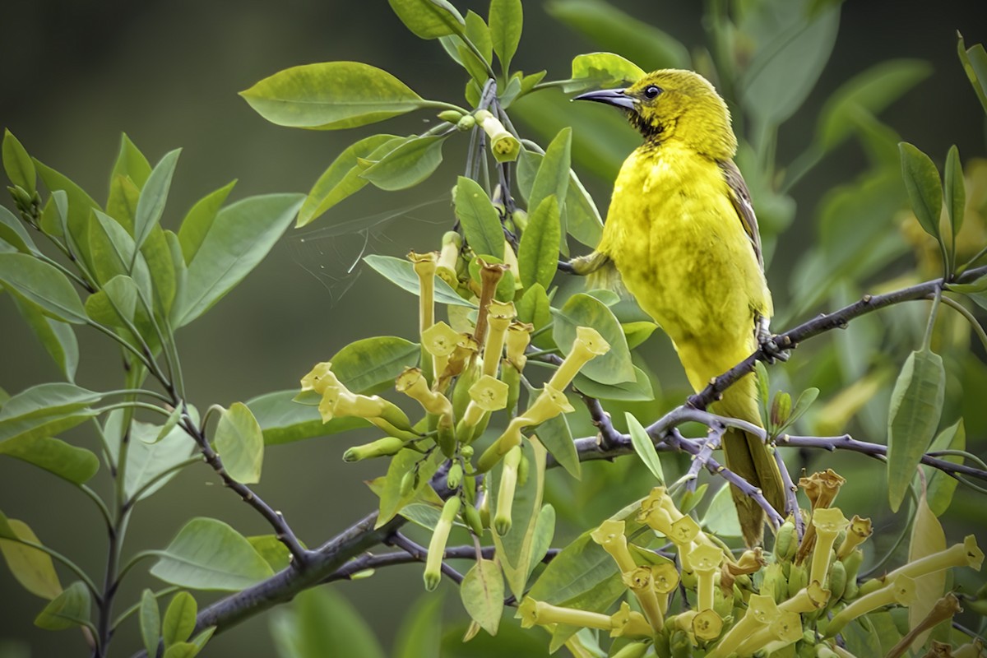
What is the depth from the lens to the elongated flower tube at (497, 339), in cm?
636.0
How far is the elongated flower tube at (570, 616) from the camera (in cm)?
638.0
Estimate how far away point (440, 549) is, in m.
6.36
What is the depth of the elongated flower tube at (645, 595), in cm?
636.5
